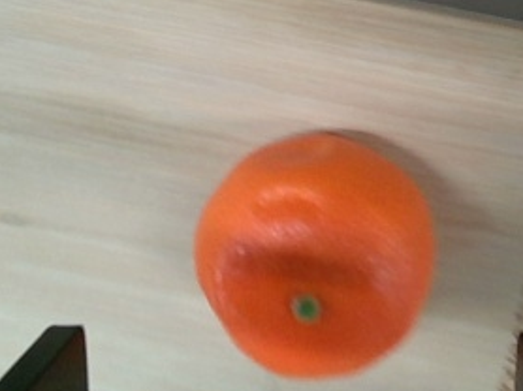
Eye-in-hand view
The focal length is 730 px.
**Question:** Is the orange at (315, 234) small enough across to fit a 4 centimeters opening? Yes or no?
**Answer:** No

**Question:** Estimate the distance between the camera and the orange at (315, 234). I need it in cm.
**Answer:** 20.7 centimeters

